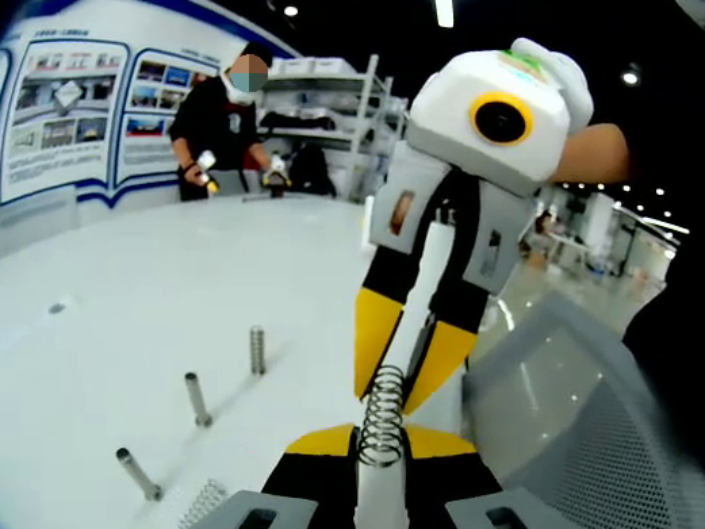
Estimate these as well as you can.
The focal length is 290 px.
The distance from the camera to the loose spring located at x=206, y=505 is 5.1 inches.
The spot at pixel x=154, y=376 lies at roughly 9.4 inches from the camera.
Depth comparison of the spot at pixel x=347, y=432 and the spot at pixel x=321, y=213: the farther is the spot at pixel x=321, y=213.
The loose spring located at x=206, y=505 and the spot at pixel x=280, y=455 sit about 3.2 inches from each other.
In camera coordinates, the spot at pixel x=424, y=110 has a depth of 4.5 inches.
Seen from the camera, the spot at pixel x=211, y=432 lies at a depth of 7.9 inches.
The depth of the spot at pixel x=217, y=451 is 7.2 inches.
